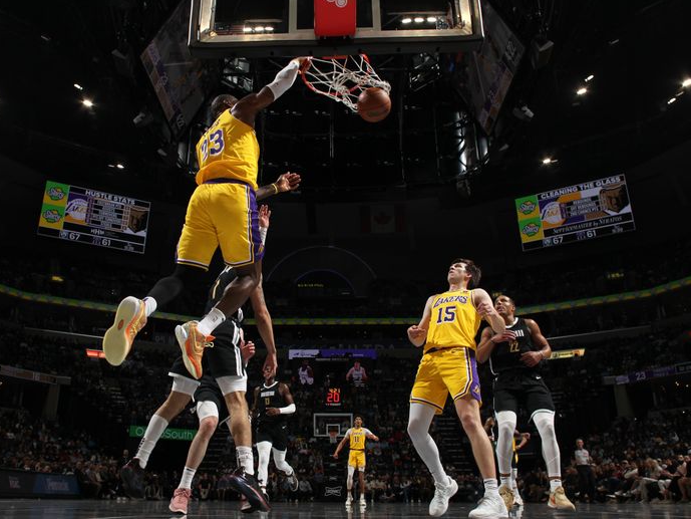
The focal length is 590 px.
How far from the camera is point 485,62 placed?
613 inches

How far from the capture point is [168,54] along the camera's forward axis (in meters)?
14.4

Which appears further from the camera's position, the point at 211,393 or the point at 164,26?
the point at 164,26

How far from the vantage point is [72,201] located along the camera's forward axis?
89.0 ft

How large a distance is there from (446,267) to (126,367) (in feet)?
63.2

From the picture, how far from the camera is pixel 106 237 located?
2731 centimetres

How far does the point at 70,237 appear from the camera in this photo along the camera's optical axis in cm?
2685

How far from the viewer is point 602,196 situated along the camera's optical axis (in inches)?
1062

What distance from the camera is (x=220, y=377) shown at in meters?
4.79

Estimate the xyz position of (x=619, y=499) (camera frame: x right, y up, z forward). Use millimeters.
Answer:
(6696, -5867, 14676)

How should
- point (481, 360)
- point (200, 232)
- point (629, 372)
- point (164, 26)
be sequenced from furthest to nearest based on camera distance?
1. point (629, 372)
2. point (164, 26)
3. point (481, 360)
4. point (200, 232)

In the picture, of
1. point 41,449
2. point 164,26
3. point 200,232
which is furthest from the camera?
point 41,449

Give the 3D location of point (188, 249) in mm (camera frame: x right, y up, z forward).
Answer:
(-1143, 73, 4264)

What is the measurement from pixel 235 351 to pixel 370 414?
892 inches

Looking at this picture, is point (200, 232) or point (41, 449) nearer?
point (200, 232)

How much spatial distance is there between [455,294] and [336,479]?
50.2 feet

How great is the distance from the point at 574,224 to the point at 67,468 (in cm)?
2265

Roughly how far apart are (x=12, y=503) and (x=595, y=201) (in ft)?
82.7

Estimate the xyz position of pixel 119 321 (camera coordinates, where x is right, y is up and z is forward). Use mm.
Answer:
(-1481, -408, 3846)

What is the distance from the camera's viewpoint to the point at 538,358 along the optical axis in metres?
6.94

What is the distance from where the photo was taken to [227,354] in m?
4.83

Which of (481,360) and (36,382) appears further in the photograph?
(36,382)

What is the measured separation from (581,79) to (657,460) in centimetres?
1305
